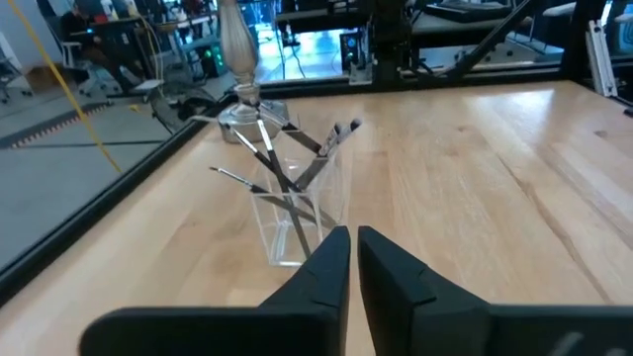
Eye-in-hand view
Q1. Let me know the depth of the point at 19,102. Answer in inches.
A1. 192.7 in.

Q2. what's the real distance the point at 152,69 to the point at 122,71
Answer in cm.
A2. 38.8 cm.

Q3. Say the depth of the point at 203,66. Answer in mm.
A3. 4723 mm.

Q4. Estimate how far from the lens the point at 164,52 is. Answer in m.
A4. 4.142 m.

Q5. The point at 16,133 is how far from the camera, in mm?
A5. 3638 mm.

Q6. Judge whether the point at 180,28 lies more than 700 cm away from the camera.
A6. No.

